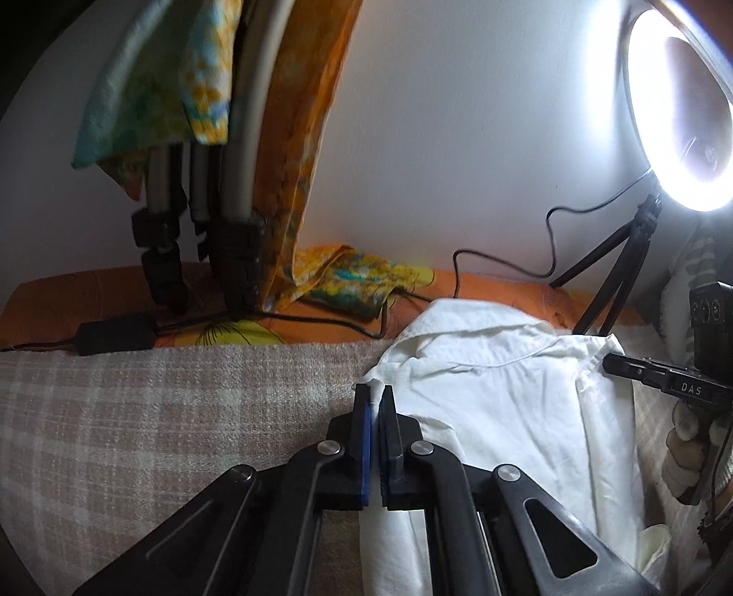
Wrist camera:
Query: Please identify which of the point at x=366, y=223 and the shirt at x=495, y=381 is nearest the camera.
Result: The shirt at x=495, y=381 is nearer the lens.
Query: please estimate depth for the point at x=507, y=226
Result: Depth: 22.8 centimeters.
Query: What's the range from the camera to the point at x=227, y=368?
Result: Roughly 14.3 centimeters from the viewpoint.
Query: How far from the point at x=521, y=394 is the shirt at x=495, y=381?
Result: It's about 2.2 centimeters.
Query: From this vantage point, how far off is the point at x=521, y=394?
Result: Roughly 16.5 centimeters.
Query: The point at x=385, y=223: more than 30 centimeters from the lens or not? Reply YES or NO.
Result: NO.
